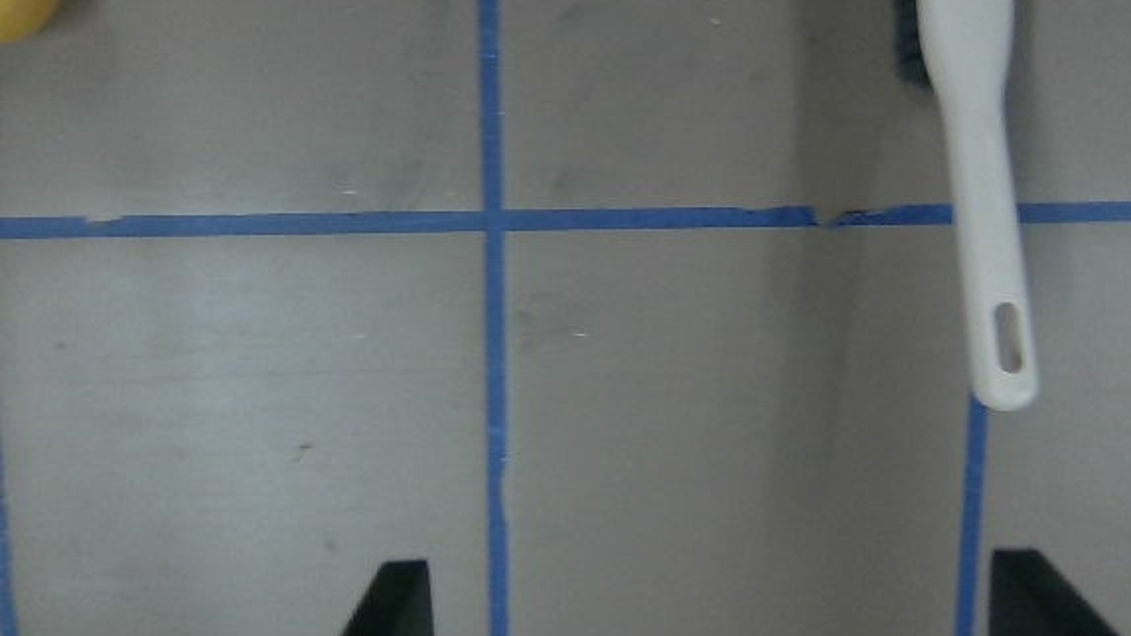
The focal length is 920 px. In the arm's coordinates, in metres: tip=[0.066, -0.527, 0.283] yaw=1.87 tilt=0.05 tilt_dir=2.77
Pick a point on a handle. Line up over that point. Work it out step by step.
Handle: at (989, 247)
Spot straight below the gripper: (649, 327)
Error right in the picture ≈ 0.136 m
Error up in the picture ≈ 0.041 m
Picture right, in the arm's axes = (cos(yaw), sin(yaw)) = (cos(1.87), sin(1.87)) = (-0.295, 0.956)
Picture up, in the arm's axes = (-sin(yaw), cos(yaw)) = (-0.956, -0.295)
Move = error right × picture right + error up × picture up = 0.136 × (-0.295, 0.956) + 0.041 × (-0.956, -0.295) = (-0.079, 0.118) m
Target = tip + move = (0.066, -0.527) + (-0.079, 0.118) = (-0.013, -0.409) m
Distance to move = √((-0.079)² + 0.118²) = 0.142 m
Already lined up (within 0.02 m)? 0.142 ≥ 0.02, so no
